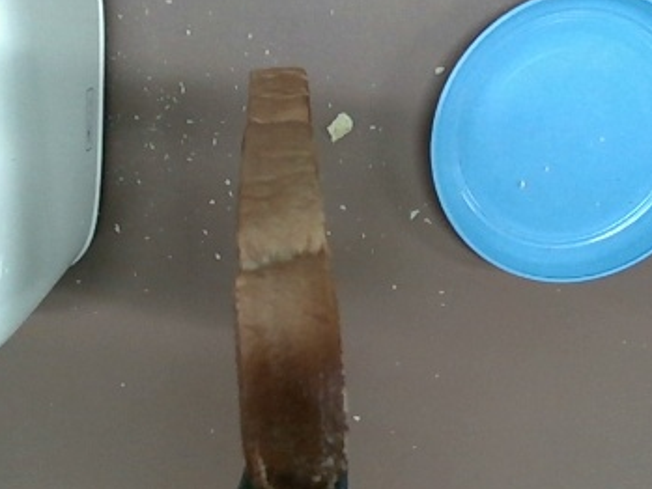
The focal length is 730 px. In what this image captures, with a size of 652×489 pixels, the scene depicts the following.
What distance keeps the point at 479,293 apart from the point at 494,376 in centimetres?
7.1

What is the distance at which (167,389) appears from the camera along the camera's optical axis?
543 mm

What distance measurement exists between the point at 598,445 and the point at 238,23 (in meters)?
0.427

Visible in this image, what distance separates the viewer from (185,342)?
53.0cm

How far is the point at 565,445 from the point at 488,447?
6.2cm

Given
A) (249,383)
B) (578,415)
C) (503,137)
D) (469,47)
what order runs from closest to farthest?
(249,383) → (469,47) → (503,137) → (578,415)

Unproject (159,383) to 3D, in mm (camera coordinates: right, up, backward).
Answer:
(-122, -102, -541)

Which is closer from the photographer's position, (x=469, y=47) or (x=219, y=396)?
(x=469, y=47)

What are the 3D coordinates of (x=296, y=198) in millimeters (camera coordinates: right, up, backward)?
(-6, 10, -155)

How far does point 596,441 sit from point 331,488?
0.505 metres

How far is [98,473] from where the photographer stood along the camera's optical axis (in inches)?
22.26

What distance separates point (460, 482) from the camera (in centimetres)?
58.6

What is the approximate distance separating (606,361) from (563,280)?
93 mm

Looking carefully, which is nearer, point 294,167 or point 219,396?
point 294,167

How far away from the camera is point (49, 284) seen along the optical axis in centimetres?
40.5

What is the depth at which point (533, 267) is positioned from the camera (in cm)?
50.6

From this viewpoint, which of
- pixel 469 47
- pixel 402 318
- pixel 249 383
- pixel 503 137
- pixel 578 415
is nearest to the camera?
pixel 249 383

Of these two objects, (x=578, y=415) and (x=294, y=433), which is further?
(x=578, y=415)

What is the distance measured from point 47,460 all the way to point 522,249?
0.387 m

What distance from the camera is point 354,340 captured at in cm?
53.7

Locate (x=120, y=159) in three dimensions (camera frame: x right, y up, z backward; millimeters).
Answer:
(-136, 56, -480)

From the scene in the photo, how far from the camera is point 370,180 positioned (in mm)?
494

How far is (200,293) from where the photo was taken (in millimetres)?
517
